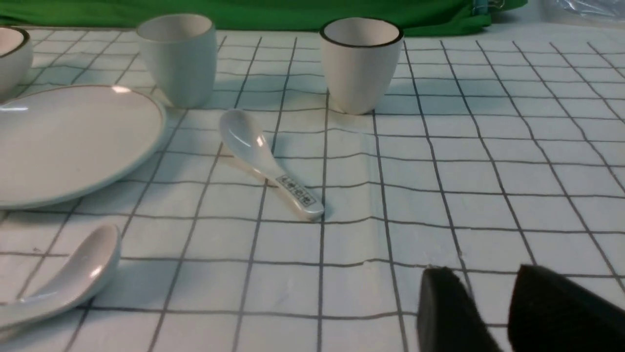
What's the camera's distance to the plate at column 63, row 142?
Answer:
I'd estimate 40.7 cm.
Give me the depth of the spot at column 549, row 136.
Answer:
It's about 42.4 cm away.
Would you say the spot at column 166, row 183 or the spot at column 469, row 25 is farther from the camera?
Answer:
The spot at column 469, row 25, it's more distant.
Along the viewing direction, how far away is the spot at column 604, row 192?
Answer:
Estimated at 36.0 cm.
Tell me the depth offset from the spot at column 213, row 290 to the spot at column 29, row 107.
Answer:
It's 14.5 cm farther away.
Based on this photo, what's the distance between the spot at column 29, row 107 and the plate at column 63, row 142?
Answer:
It comes to 6.7 cm.
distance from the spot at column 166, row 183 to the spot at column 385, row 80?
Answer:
I'd say 22.2 cm.
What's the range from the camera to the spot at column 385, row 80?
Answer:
The depth is 42.8 cm.
